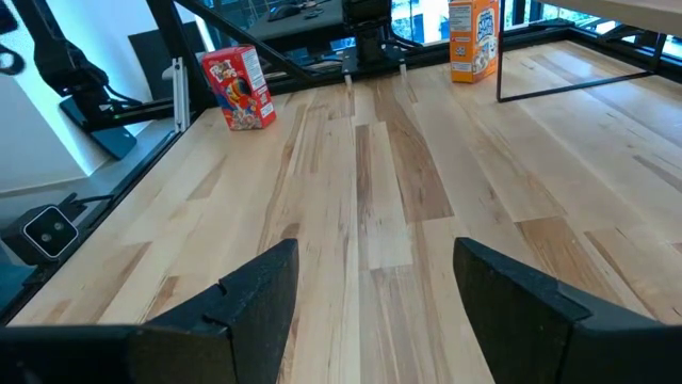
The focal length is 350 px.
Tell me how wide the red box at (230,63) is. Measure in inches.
3.3 inches
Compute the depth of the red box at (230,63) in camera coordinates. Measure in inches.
20.5 inches
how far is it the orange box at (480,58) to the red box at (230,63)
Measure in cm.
38.7 centimeters
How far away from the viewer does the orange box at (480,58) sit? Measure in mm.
542 millimeters
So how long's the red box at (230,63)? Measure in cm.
12.5 centimeters
